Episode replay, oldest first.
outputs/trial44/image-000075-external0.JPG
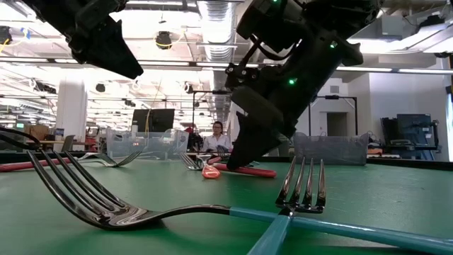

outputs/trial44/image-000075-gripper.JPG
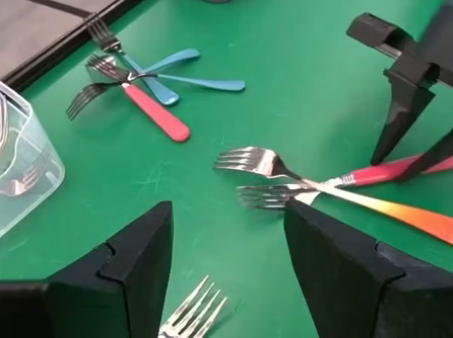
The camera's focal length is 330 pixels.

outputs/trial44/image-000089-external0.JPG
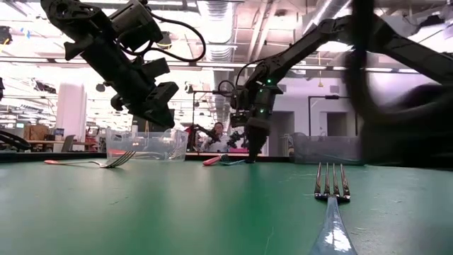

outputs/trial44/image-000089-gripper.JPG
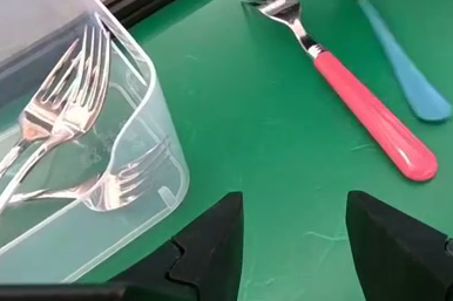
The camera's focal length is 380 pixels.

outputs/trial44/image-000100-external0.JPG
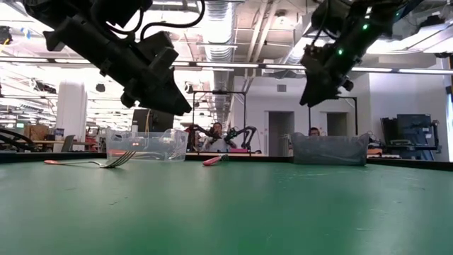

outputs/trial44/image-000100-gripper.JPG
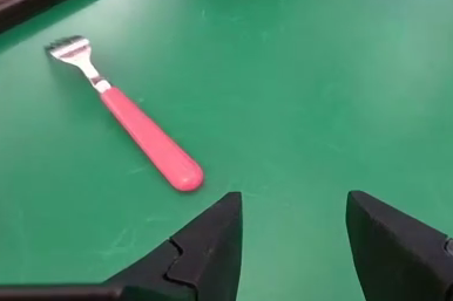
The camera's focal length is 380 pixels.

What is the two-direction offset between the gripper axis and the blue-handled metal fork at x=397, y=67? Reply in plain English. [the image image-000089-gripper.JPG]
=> Shift 7.6 cm to the right and 1.9 cm up.
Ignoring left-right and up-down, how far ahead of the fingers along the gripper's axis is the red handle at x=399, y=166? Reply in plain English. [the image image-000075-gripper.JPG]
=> The red handle at x=399, y=166 is 15.8 cm ahead.
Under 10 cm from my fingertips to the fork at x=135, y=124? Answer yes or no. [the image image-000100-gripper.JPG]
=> No.
